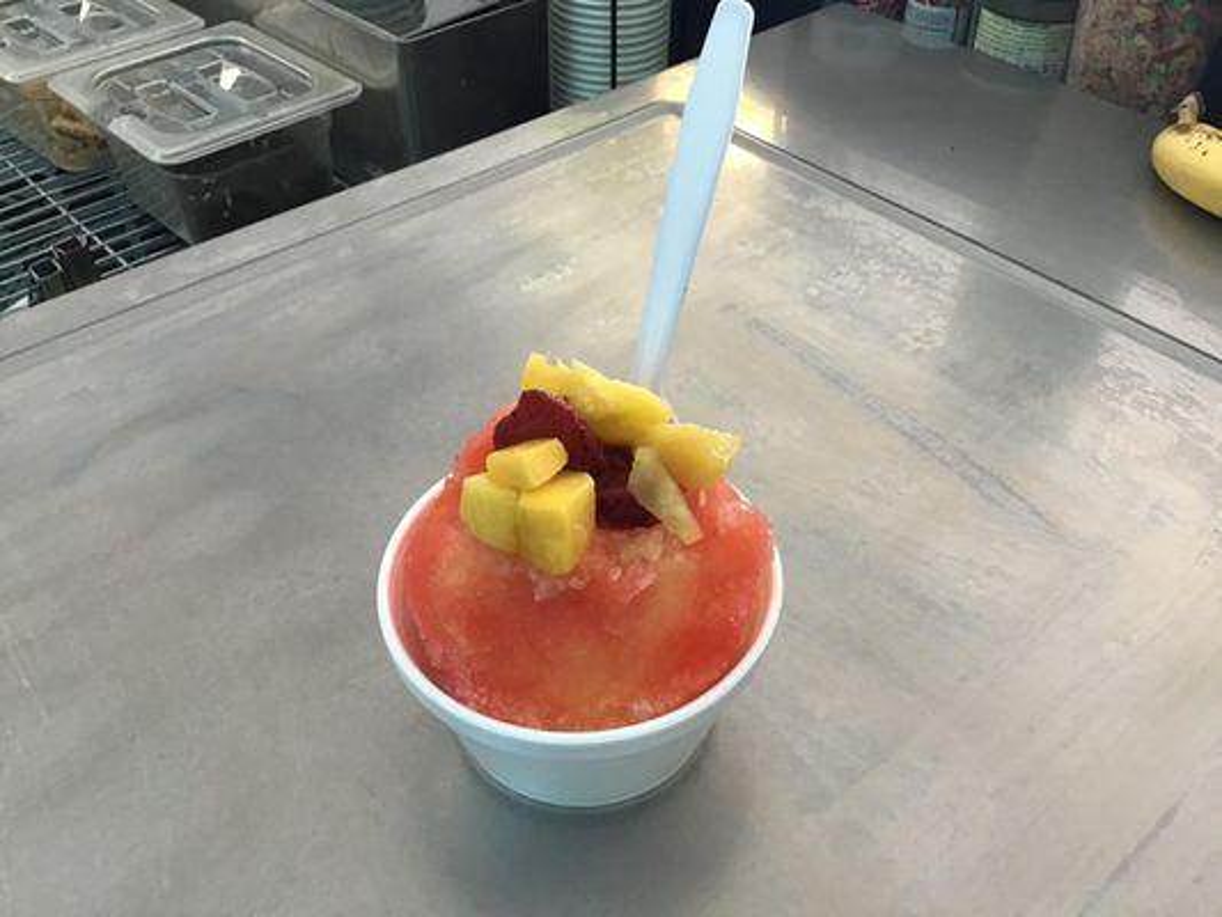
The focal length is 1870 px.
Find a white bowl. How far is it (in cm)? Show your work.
Pixel: (572, 753)
Edge pixels: (397, 670), (700, 743)
Size in pixels = sqrt((700 - 397)**2 + (743 - 670)**2) = 312 px
Physical size ~ 9.3 cm
Distance from the camera = focal length * physical size / size in pixels = 1870 * 9.3 / 312 = 55.7 cm
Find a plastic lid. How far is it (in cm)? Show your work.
Pixel: (202, 92)
Edge pixels: (53, 90), (358, 83)
Size in pixels = sqrt((358 - 53)**2 + (90 - 83)**2) = 305 px
Physical size ~ 16.2 cm
Distance from the camera = focal length * physical size / size in pixels = 1870 * 16.2 / 305 = 99.3 cm
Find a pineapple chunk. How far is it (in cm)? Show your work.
Pixel: (615, 406)
Edge pixels: (569, 383), (656, 425)
Size in pixels = sqrt((656 - 569)**2 + (425 - 383)**2) = 97 px
Physical size ~ 2.8 cm
Distance from the camera = focal length * physical size / size in pixels = 1870 * 2.8 / 97 = 54.0 cm
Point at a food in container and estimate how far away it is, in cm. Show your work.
Pixel: (581, 590)
Edge pixels: (539, 796), (622, 383)
Size in pixels = sqrt((622 - 539)**2 + (796 - 383)**2) = 421 px
Physical size ~ 12.4 cm
Distance from the camera = focal length * physical size / size in pixels = 1870 * 12.4 / 421 = 55.1 cm
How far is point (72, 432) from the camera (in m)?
0.752
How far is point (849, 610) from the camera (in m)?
0.675
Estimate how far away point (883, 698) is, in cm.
64.4
